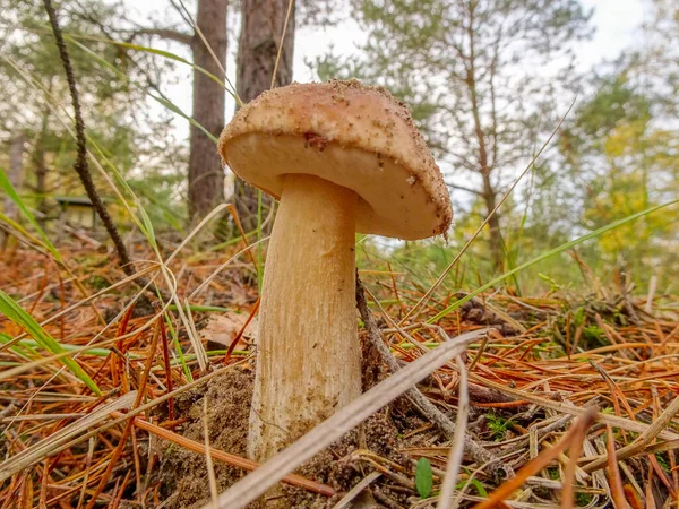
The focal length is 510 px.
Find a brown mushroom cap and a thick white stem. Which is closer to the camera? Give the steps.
Brown mushroom cap: pixel (342, 153), depth ≈ 16.5 cm
Thick white stem: pixel (307, 316), depth ≈ 19.7 cm
Comparison: 16.5 < 19.7
Closer to the camera: brown mushroom cap
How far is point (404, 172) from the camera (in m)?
0.170
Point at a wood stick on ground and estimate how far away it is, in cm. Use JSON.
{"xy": [422, 398], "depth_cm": 18.9}
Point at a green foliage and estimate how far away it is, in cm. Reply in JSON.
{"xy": [423, 477], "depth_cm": 16.1}
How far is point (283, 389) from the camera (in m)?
0.193
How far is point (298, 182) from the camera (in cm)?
19.9
